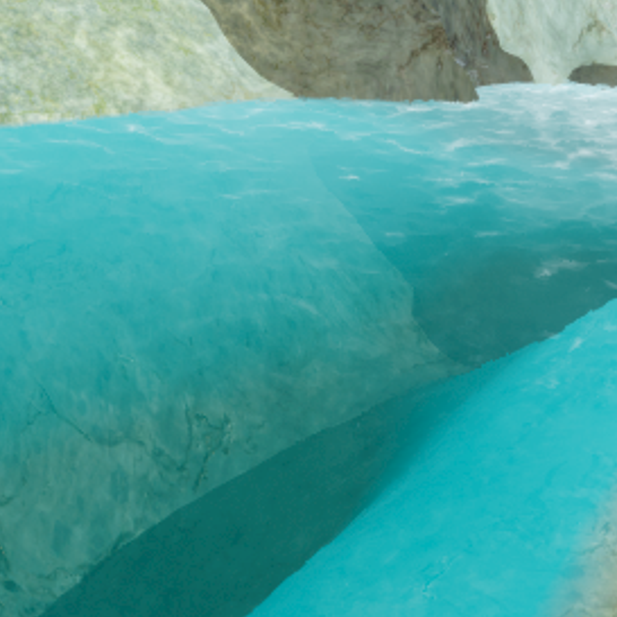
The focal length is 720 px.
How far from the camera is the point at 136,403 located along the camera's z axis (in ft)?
47.5

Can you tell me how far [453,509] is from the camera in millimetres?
7313

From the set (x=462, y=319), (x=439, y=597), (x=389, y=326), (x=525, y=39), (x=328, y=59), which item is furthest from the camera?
(x=525, y=39)

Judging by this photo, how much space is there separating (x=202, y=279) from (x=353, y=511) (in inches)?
238

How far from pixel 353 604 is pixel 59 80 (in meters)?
14.0

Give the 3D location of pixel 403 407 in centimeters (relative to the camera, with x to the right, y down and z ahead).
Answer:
(201, 205, 1472)

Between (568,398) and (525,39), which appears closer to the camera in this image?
(568,398)

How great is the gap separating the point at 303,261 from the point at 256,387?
3227mm

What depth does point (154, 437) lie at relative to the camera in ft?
47.7

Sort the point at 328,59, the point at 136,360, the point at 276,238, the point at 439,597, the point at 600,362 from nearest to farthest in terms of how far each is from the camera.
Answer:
the point at 439,597, the point at 600,362, the point at 136,360, the point at 276,238, the point at 328,59

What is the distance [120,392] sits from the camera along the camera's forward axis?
566 inches

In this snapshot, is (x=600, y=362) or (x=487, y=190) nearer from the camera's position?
(x=600, y=362)

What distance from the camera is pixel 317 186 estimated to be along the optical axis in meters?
18.8

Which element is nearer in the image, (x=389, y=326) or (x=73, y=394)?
(x=73, y=394)

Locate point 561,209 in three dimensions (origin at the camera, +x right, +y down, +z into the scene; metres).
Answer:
(8.49, -3.31, 23.13)

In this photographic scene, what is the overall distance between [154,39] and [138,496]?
36.8 feet

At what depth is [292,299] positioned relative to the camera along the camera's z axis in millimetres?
16443

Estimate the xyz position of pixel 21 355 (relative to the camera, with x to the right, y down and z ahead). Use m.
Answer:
(-4.87, 0.83, 13.53)

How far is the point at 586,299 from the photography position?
2137cm

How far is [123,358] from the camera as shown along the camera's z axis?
14.5m

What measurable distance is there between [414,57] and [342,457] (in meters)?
12.6

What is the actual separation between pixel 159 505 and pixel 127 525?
0.64 metres

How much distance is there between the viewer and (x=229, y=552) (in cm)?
1389
